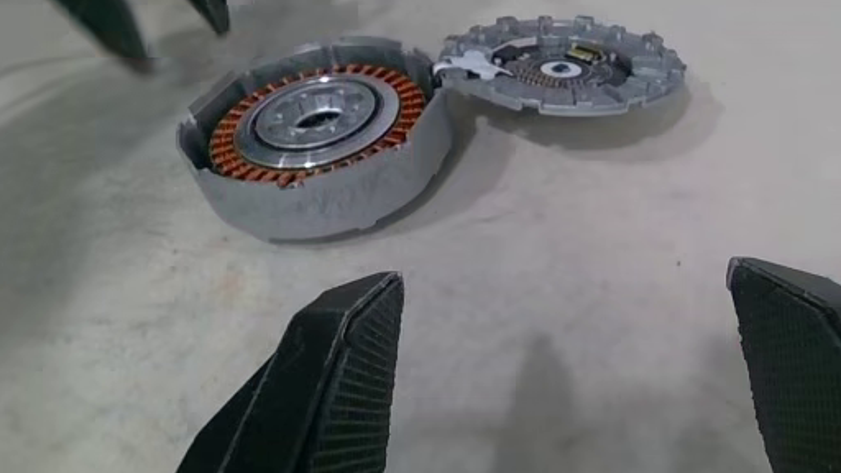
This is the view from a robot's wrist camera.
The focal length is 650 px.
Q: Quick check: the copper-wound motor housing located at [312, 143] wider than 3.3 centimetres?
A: Yes.
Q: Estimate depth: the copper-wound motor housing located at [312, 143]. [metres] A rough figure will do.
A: Around 0.17 metres.
